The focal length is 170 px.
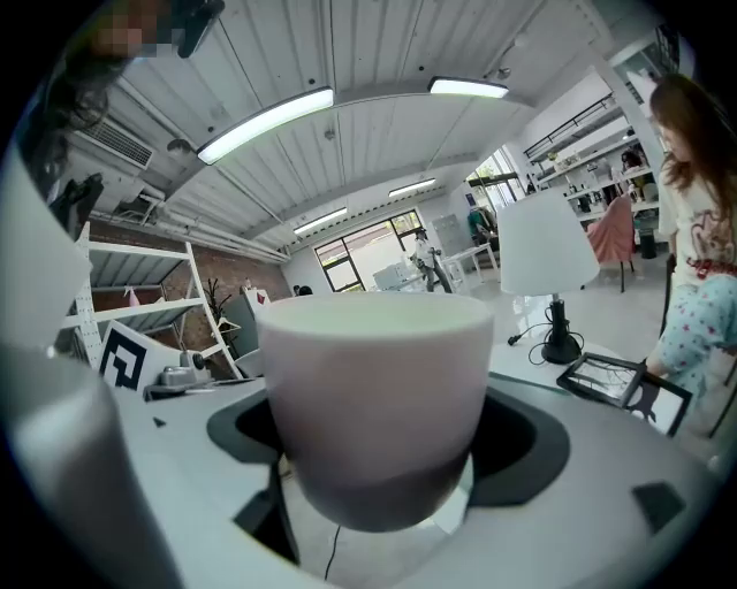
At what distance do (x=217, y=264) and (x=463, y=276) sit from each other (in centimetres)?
405.4

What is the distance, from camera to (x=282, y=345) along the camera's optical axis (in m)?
0.073

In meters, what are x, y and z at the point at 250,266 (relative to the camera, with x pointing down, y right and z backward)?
(-0.593, -2.610, -3.255)

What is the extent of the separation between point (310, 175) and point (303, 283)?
296.1 centimetres

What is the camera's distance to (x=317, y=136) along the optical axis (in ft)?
5.415

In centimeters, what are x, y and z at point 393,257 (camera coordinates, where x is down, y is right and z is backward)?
(-104.4, 57.2, -483.5)

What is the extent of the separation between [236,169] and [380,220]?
12.079ft

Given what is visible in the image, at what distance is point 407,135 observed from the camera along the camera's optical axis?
217.1 centimetres

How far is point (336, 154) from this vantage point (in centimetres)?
213.1

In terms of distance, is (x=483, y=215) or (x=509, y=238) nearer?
(x=509, y=238)

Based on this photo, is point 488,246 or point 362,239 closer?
point 488,246

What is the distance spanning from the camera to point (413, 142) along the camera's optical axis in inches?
93.82

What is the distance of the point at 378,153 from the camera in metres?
2.442

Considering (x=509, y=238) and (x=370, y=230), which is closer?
(x=509, y=238)

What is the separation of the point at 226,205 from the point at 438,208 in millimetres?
5075

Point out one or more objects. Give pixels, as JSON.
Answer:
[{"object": "cup", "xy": [373, 391]}]

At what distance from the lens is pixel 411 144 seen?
2433 millimetres

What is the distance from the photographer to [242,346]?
1.908m
